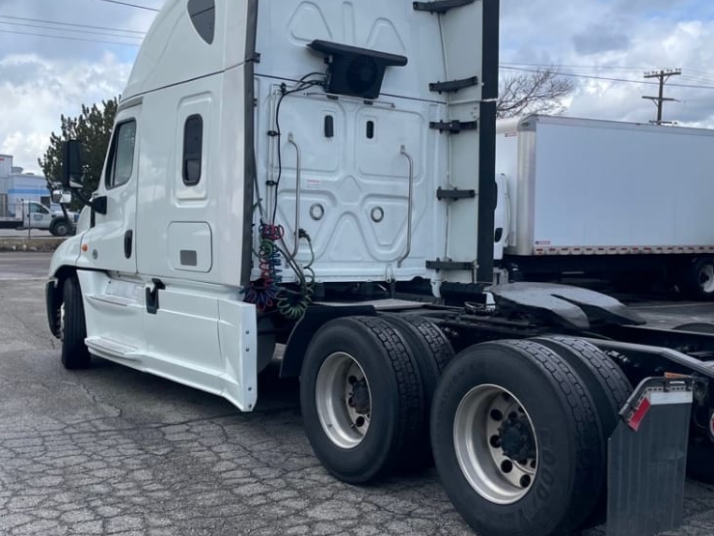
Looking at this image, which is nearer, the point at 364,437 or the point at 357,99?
the point at 364,437

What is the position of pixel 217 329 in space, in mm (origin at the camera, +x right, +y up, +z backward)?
(-957, -423, -6018)

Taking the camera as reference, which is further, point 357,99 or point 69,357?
point 69,357

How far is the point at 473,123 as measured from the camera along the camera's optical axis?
687cm

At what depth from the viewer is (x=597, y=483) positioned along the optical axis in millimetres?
3758

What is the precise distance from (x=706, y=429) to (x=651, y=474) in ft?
1.76

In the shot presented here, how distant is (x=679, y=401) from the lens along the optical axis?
3782mm

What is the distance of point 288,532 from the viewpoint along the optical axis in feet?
14.3

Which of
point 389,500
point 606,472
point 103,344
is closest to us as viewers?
point 606,472

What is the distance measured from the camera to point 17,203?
53178mm

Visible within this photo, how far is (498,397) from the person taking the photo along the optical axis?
433 centimetres

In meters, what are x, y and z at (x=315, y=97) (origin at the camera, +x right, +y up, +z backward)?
(-0.31, 1.25, -6.35)

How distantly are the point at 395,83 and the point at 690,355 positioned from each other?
3.26 metres

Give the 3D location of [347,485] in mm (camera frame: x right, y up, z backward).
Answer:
(-53, -1267, -5129)

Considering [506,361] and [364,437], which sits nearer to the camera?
[506,361]

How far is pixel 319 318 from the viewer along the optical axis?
5.87m

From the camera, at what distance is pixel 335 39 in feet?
21.1

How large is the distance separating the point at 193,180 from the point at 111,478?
7.34 feet

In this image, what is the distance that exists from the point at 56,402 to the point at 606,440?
5141mm

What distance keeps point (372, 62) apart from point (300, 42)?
573 mm

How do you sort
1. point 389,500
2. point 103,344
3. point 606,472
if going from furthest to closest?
point 103,344 > point 389,500 > point 606,472

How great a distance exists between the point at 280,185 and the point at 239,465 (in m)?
1.94

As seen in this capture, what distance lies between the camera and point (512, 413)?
4.25 meters
